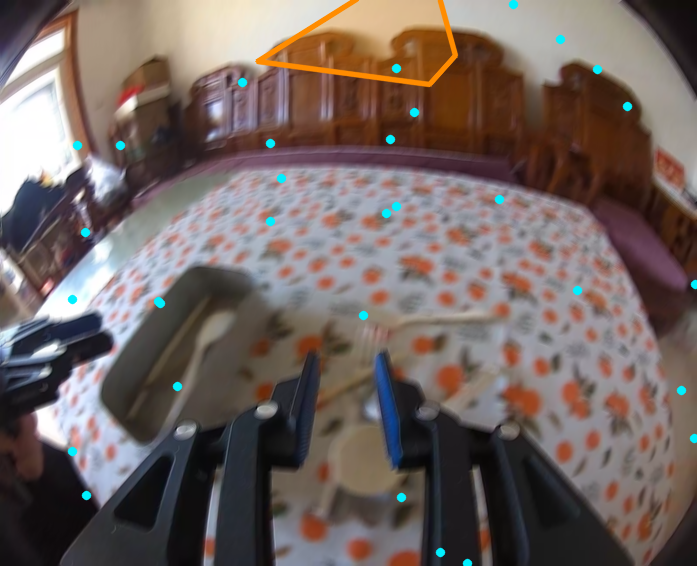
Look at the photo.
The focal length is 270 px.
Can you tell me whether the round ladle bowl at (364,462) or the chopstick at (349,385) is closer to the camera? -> The round ladle bowl.
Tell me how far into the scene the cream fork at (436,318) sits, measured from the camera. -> 0.272 m.
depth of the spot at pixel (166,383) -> 0.239 m.
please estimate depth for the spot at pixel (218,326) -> 0.270 m.
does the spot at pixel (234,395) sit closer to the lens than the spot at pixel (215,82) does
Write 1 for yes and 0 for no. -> 1
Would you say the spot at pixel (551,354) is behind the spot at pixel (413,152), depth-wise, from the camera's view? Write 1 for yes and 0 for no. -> 0
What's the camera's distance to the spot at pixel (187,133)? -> 1.466 m.
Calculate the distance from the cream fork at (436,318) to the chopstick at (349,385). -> 0.115 m.
